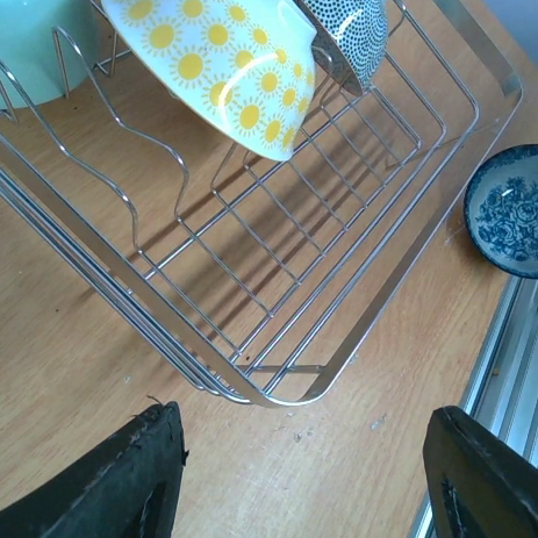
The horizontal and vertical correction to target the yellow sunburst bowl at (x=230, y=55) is 33 millimetres to the left and 70 millimetres up.
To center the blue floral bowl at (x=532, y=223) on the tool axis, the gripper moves 213 millimetres to the right and 75 millimetres down.
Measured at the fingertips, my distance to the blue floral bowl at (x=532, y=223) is 404 millimetres.
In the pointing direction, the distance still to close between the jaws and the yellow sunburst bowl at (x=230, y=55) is 146 millimetres.
